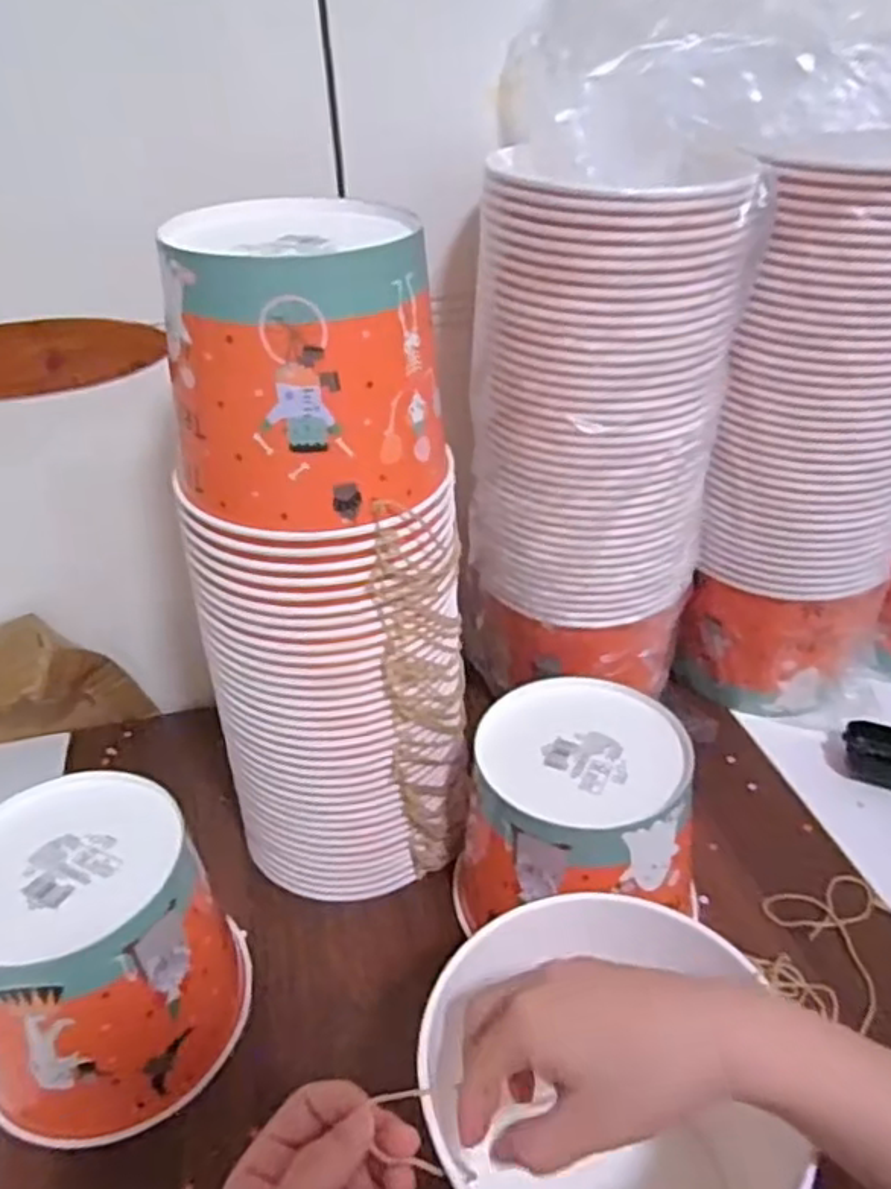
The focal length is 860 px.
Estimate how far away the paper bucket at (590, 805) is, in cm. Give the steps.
Endpoints: (667, 709), (466, 934)
Physical size: about 19.4 cm
Size in pixels = sqrt((667 - 466)^2 + (934 - 709)^2) = 302 px
Depth = focal length * physical size / size in pixels = 860 * 19.4 / 302 = 55.2 cm
